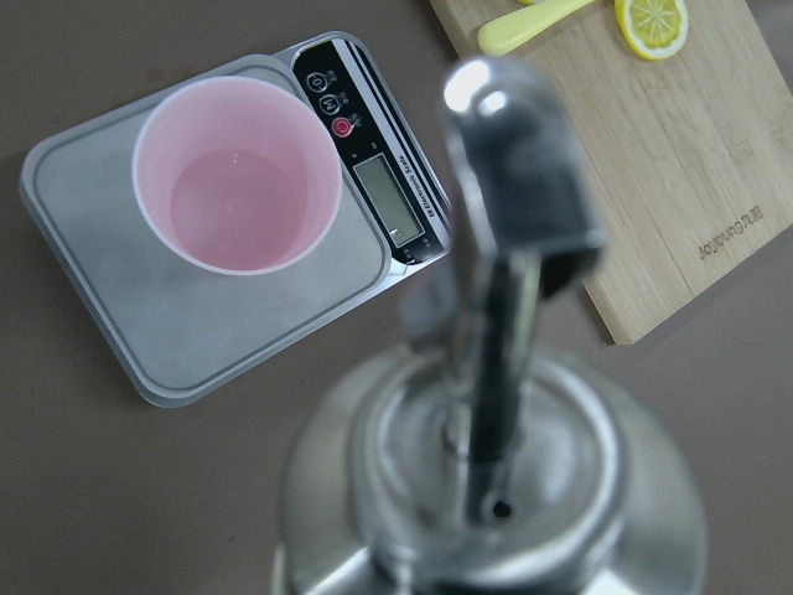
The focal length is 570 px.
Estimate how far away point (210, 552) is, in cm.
31.7
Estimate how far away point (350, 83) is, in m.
0.337
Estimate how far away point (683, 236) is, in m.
0.407
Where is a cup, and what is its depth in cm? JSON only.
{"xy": [238, 170], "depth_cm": 27.8}
